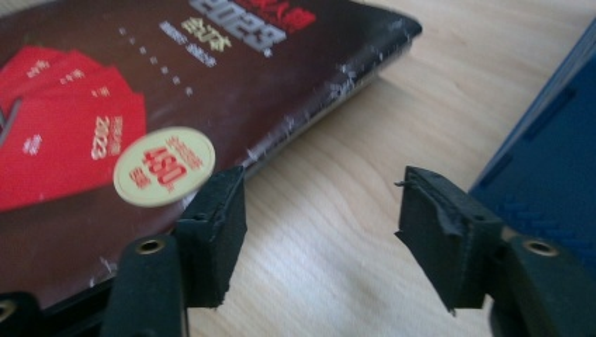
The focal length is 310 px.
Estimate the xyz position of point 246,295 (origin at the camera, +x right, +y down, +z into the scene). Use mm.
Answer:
(-23, 58, 140)

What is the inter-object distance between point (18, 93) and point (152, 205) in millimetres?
115

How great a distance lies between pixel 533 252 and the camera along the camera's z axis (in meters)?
0.062

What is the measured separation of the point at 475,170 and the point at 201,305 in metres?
0.166

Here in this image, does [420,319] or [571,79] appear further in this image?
[420,319]

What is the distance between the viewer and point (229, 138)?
14.1cm

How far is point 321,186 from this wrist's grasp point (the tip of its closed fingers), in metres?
0.060

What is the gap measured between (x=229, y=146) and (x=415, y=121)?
124 millimetres

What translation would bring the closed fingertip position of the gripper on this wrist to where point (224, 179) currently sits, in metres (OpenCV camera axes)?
(-0.030, -0.005, -0.022)

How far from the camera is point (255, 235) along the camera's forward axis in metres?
0.156

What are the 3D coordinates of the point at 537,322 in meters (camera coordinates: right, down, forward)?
(0.040, 0.025, 0.050)

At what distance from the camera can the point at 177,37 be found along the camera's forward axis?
0.190 metres

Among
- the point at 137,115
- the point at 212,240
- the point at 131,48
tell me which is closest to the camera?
the point at 212,240

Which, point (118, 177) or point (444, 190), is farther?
point (118, 177)

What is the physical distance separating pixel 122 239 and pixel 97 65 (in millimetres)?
117

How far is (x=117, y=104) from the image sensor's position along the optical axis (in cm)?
15.7

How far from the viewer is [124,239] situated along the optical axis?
114 millimetres

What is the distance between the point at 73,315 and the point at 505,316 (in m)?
0.089

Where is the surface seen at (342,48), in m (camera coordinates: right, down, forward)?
(0.027, -0.070, 0.176)

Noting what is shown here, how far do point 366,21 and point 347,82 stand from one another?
5.7 cm

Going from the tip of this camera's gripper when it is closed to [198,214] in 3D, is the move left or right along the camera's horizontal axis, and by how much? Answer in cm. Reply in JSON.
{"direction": "left", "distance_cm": 3.2}

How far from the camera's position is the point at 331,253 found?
150 mm

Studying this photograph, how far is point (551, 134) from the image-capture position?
11.0 cm

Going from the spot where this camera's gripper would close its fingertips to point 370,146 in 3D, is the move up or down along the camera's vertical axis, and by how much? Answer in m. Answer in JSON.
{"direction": "up", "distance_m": 0.022}

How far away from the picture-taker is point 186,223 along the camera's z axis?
0.069 metres

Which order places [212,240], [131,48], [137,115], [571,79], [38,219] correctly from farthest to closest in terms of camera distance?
1. [131,48]
2. [137,115]
3. [38,219]
4. [571,79]
5. [212,240]

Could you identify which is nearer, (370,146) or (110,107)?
(110,107)
